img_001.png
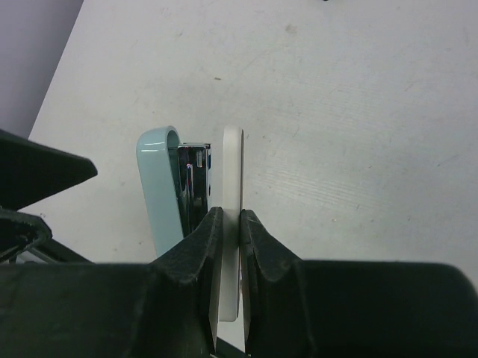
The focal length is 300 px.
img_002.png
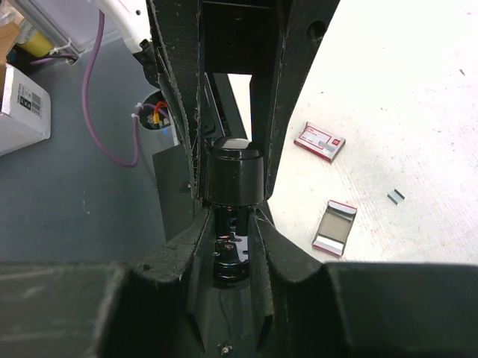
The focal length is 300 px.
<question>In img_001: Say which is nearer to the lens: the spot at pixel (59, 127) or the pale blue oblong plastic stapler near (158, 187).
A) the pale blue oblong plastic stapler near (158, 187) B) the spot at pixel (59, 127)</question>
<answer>A</answer>
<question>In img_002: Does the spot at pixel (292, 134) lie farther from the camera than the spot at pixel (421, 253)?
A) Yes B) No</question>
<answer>A</answer>
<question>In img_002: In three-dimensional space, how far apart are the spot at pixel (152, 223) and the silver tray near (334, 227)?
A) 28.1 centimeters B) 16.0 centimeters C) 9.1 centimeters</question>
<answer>A</answer>
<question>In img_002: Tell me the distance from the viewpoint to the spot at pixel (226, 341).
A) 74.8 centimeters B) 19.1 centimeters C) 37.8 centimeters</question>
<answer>C</answer>
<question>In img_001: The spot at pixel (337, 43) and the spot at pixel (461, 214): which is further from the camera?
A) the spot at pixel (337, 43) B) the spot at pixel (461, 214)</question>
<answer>A</answer>
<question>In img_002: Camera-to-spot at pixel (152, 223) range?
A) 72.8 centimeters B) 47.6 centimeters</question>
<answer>B</answer>
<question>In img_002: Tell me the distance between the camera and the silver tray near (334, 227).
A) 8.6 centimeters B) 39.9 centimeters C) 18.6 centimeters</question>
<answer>B</answer>
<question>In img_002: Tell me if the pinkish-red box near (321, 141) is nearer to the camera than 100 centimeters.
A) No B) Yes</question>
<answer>B</answer>
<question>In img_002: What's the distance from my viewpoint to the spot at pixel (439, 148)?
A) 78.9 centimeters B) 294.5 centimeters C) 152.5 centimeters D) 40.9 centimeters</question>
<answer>D</answer>
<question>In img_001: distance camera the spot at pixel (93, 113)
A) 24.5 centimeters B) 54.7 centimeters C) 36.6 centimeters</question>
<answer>B</answer>
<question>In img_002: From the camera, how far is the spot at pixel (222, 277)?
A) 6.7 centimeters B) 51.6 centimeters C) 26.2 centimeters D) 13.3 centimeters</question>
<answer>D</answer>
